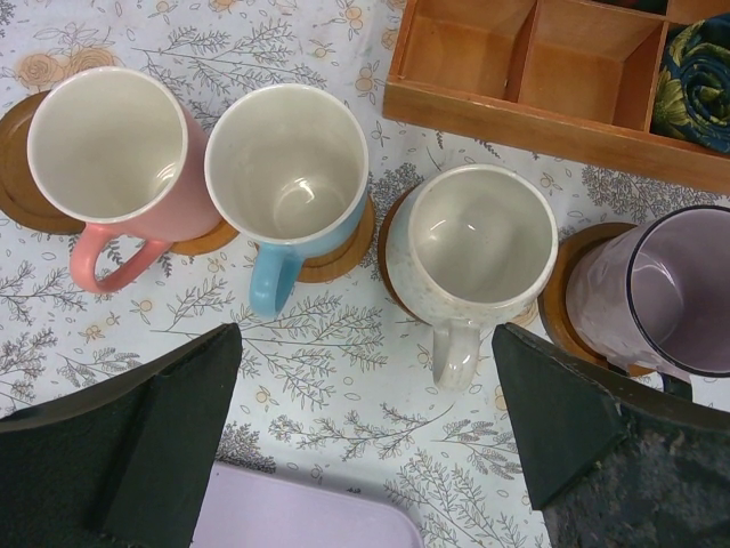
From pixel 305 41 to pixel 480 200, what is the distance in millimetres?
193

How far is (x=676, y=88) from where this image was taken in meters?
0.275

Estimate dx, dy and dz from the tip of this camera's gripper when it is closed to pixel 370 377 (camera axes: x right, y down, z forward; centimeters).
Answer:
(0.1, 5.0, 16.5)

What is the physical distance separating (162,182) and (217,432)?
245 millimetres

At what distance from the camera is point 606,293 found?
0.247m

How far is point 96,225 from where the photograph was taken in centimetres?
22.4

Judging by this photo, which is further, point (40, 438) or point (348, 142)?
point (348, 142)

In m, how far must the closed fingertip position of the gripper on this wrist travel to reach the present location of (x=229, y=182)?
0.138

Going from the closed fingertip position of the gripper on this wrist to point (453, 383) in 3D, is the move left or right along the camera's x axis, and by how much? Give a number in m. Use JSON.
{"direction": "right", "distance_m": 0.045}

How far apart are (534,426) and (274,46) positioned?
0.337m

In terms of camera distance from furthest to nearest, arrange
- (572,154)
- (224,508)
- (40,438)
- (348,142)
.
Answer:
(572,154), (224,508), (348,142), (40,438)

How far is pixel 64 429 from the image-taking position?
0.065 m

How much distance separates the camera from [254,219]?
269 millimetres

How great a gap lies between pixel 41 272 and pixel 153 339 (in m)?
0.099

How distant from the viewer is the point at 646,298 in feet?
1.004

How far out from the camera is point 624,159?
312 millimetres

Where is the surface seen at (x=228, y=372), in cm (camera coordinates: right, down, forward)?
(-4.3, 2.9, 13.7)

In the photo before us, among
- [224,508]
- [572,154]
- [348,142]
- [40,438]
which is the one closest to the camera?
[40,438]

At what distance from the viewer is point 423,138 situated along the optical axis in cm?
33.5

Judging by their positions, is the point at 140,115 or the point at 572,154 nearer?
the point at 140,115

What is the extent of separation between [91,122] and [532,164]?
289 mm

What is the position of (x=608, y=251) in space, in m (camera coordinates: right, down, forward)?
(0.142, -0.016, 0.263)

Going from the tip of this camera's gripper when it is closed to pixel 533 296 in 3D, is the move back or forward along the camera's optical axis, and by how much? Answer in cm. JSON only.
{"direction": "forward", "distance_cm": 8.0}

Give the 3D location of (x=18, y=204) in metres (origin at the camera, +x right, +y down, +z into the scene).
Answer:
(-0.254, -0.054, 0.320)

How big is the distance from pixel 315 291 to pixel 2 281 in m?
0.230

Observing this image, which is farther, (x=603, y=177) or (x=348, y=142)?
(x=603, y=177)

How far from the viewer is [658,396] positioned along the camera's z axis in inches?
3.31
